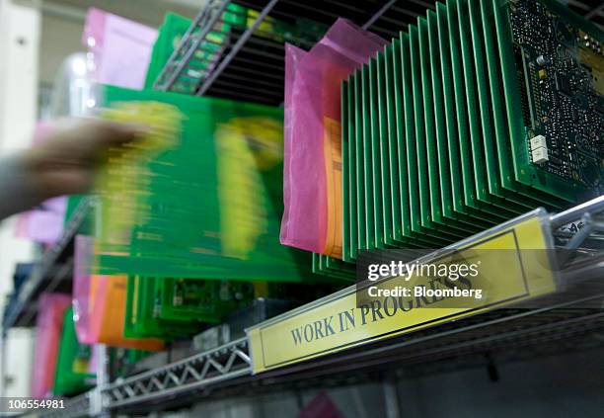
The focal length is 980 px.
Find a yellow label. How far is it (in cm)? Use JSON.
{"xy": [410, 313], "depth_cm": 77.1}
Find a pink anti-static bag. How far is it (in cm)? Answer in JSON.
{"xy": [318, 135], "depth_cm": 92.9}
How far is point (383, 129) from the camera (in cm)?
88.0
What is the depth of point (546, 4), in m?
0.845
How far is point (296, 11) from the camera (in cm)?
102.9
